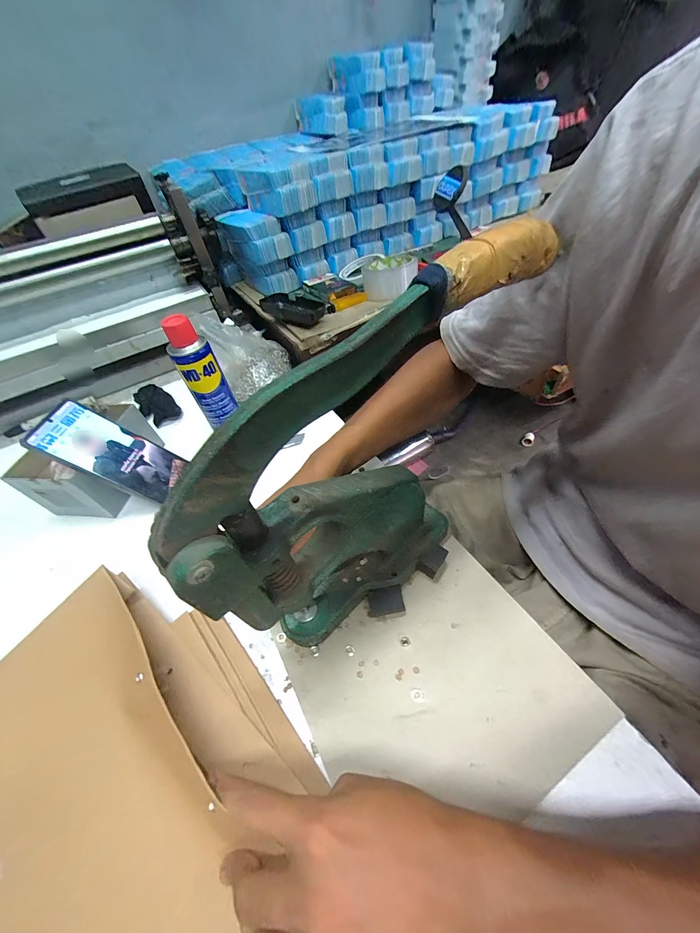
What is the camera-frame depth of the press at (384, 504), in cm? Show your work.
Edge pixels: (185, 603), (556, 232)
Real span across the view: about 41.3 cm
Span in pixels = sqrt((556 - 185)^2 + (603 - 232)^2) = 525 px
Focal length: about 330 px
Depth = focal length * real span / span in pixels = 330 * 41.3 / 525 = 26.0 cm
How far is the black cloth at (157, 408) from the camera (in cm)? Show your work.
Edge pixels: (143, 386), (170, 423)
Real span across the view: about 7.8 cm
Span in pixels = sqrt((170 - 143)^2 + (423 - 386)^2) = 46 px
Depth = focal length * real span / span in pixels = 330 * 7.8 / 46 = 56.0 cm
